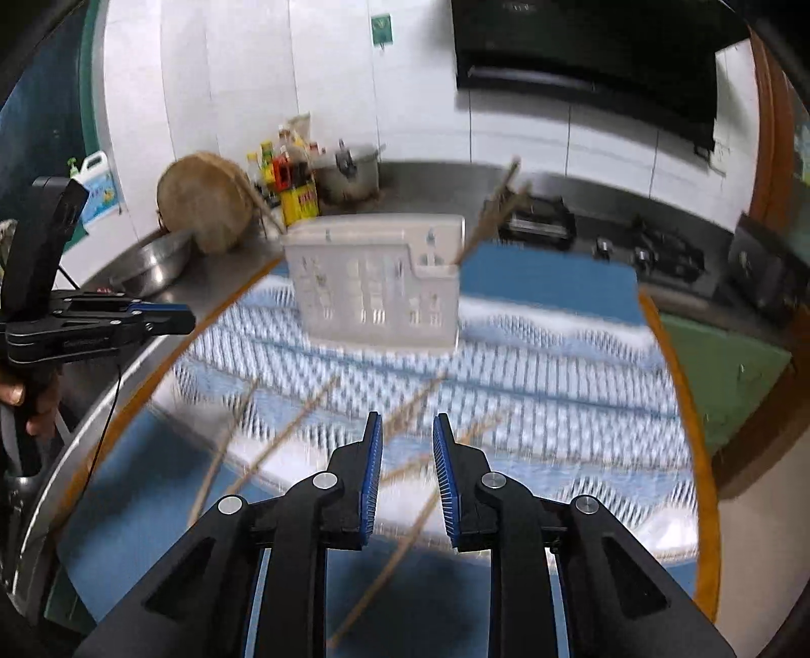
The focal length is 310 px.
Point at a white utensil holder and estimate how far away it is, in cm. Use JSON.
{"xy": [375, 282], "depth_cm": 31.1}
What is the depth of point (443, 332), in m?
0.34
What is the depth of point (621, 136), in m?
0.65
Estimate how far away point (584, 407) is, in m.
0.29
